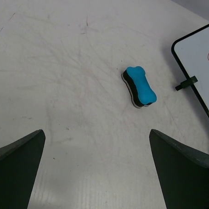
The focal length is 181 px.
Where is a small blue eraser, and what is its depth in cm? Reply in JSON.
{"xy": [139, 86], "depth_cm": 30.3}
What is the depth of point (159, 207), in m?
0.258
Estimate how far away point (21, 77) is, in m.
0.250
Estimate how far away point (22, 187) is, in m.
0.109
